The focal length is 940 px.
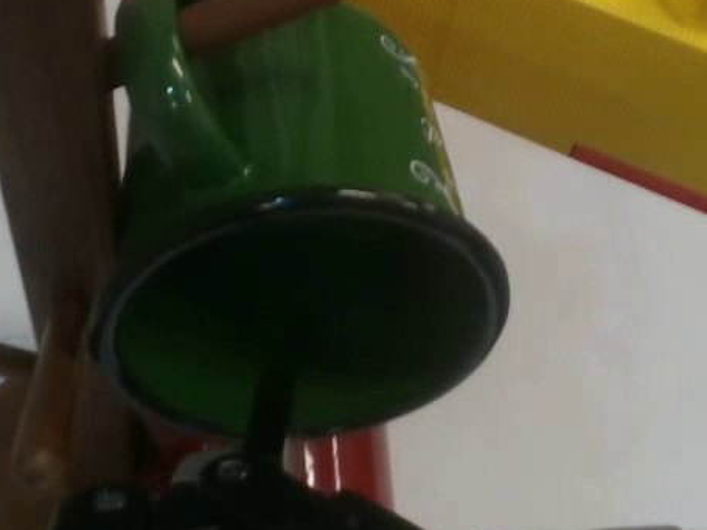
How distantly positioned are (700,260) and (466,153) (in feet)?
0.448

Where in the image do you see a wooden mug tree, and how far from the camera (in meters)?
(24, 89), 0.178 meters

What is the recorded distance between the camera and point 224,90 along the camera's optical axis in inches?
7.86

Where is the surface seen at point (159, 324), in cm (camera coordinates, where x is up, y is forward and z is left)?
(-1.4, 22.5, 4.7)

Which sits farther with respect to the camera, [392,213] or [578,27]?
[578,27]

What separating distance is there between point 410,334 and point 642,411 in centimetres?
25.3

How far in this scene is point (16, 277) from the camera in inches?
17.34

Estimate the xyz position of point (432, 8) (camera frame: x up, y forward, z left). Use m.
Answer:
(0.235, 0.854, -0.073)

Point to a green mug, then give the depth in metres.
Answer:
[305,306], 0.247 metres

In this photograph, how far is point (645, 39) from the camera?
0.790 m

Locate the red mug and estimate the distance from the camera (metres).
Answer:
(337, 460), 0.280 metres

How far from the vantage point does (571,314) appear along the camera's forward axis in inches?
18.74

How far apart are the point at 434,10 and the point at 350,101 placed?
26.97 inches

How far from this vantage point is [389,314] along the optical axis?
0.238 meters

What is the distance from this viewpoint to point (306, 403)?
0.779 ft

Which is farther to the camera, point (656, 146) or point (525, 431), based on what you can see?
point (656, 146)

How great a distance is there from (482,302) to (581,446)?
250 millimetres

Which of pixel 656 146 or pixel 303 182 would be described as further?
pixel 656 146

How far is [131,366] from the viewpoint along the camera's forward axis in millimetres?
213

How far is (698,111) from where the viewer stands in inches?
32.32
